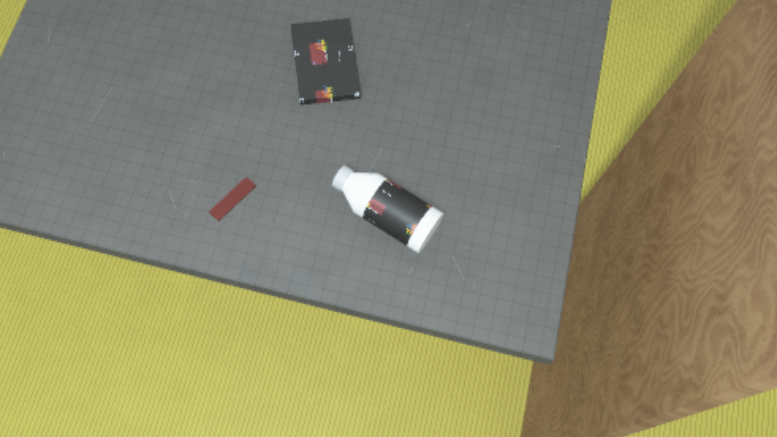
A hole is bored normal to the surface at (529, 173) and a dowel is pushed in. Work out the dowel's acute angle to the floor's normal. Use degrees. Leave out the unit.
0
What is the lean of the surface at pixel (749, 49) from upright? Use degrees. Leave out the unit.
0
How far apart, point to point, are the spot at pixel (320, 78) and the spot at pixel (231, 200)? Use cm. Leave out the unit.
19.8
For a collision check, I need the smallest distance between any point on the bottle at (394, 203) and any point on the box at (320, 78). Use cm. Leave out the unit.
10.7
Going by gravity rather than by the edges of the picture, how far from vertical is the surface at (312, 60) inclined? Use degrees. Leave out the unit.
90
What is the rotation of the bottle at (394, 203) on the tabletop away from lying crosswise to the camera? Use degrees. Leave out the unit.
33
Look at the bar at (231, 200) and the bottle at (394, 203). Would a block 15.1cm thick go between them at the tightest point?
no
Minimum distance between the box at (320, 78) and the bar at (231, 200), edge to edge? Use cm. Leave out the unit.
12.1
